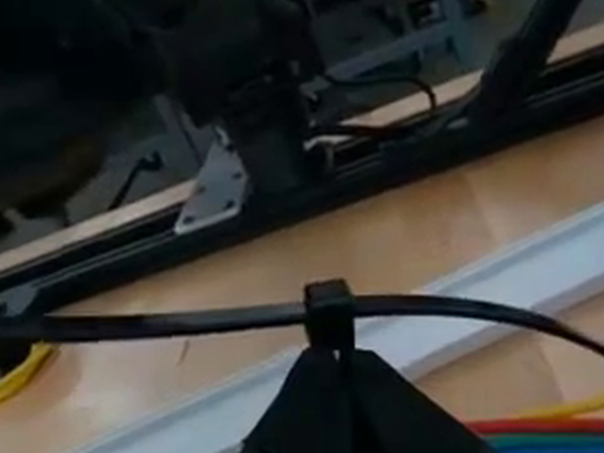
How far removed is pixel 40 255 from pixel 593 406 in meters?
0.471

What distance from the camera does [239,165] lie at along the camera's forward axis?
56.7 cm

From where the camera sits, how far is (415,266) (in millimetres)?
384

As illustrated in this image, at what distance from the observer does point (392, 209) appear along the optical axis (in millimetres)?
456

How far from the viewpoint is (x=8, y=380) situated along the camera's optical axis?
43.4 centimetres

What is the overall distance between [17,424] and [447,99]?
0.358 m

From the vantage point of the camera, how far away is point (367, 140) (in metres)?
0.506

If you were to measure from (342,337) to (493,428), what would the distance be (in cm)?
17.4

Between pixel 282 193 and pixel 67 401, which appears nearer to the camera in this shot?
pixel 67 401

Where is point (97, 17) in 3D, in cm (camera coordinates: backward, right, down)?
(-13.0, -3.6, -3.7)

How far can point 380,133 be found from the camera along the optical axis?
0.500 meters

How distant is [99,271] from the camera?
51.4 cm

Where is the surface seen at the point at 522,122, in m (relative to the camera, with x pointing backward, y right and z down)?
(-0.456, 0.134, -0.063)

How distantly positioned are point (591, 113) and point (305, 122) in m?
0.176

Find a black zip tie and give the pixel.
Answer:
(511, 316)

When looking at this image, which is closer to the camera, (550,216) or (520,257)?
(520,257)

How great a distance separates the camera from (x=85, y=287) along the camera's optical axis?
51.6cm
